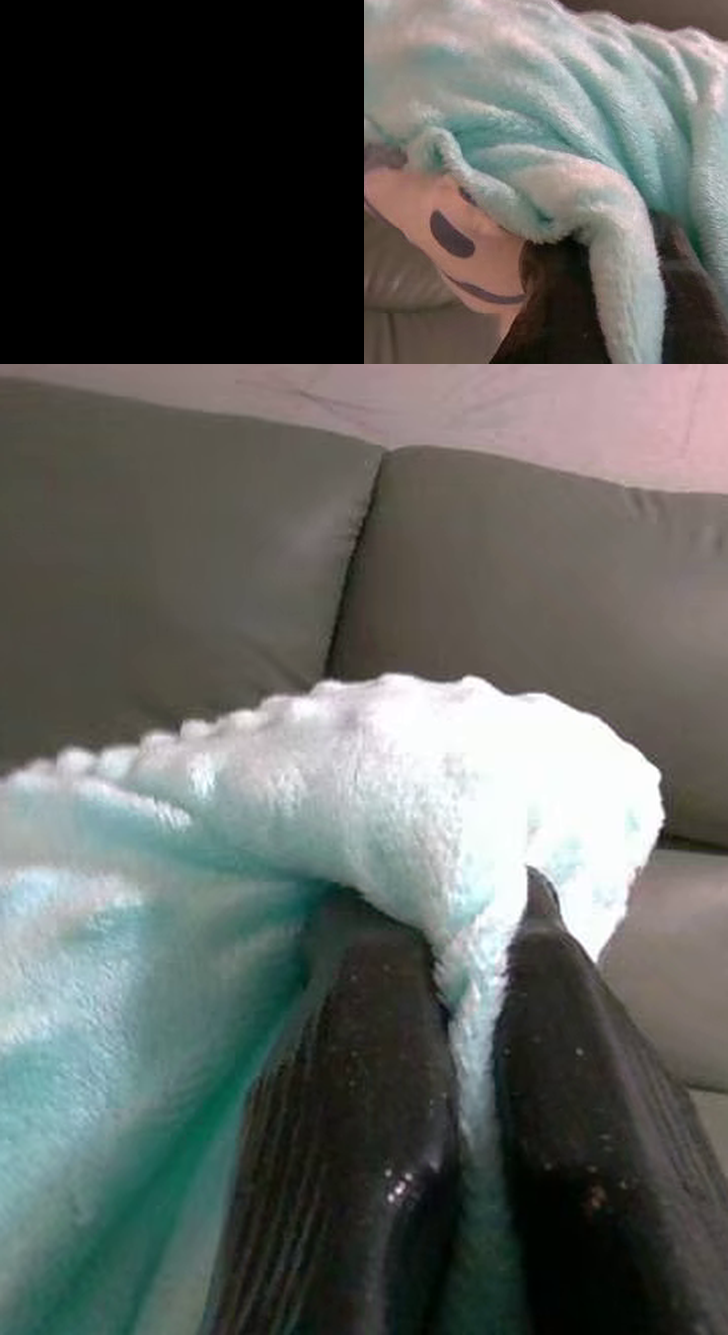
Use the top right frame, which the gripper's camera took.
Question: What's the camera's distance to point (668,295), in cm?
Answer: Approx. 6.8 cm.

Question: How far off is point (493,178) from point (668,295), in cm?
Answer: Approx. 4.0 cm.

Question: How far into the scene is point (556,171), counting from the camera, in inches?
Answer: Approx. 3.4 in.

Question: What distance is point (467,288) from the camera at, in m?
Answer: Approx. 0.121 m.

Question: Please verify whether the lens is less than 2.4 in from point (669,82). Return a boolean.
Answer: False

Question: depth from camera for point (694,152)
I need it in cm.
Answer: Approx. 11.0 cm.

